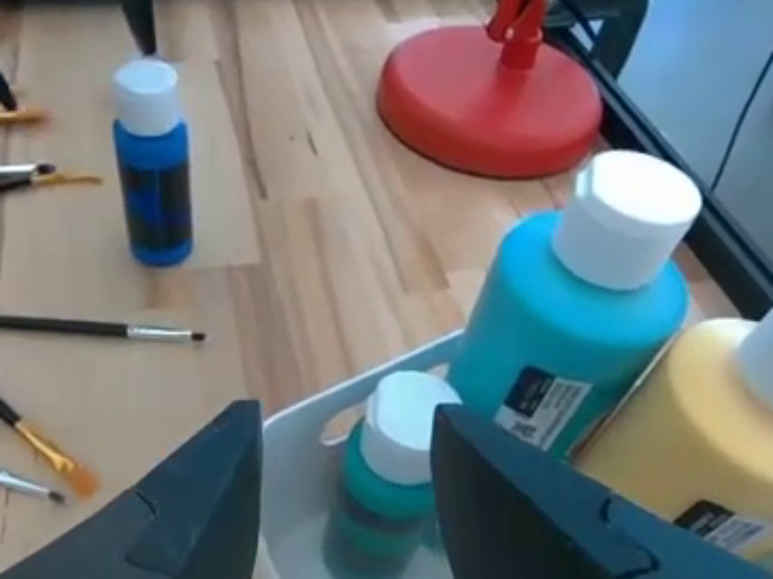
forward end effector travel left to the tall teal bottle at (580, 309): 6.8 cm
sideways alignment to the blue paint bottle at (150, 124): 7.2 cm left
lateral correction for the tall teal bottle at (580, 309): Right
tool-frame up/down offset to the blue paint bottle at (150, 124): 4.3 cm up
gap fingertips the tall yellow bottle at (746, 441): 9.5 cm
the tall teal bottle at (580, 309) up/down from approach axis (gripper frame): 0.5 cm up
